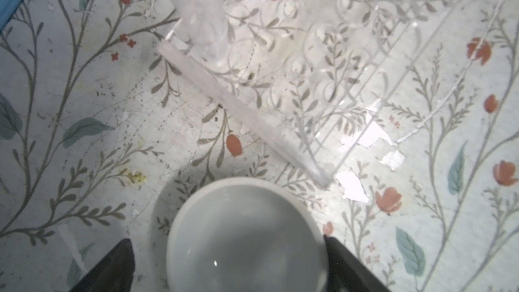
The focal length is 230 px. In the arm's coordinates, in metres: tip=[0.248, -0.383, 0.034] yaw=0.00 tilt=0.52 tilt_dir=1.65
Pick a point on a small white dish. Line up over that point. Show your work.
Small white dish: pixel (247, 252)
Going straight down, the gripper lands at: (225, 249)
Gap right in the picture ≈ 0.010 m
Gap up in the picture ≈ -0.001 m
Picture right, in the arm's axes = (cos(yaw), sin(yaw)) = (cos(0.00), sin(0.00)) = (1.000, 0.000)
Picture up, in the arm's axes = (-sin(yaw), cos(yaw)) = (0.000, 1.000)
Move = gap right · picture right + gap up · picture up = 0.010 · (1.000, 0.000) + (-0.001) · (0.000, 1.000) = (0.010, -0.001) m
New position = tip + move = (0.248, -0.383) + (0.010, -0.001) = (0.258, -0.384) m
Distance to move = √(0.010² + (-0.001)²) = 0.010 m
Lined up before the move (within 0.02 m)? 0.010 < 0.02, so yes
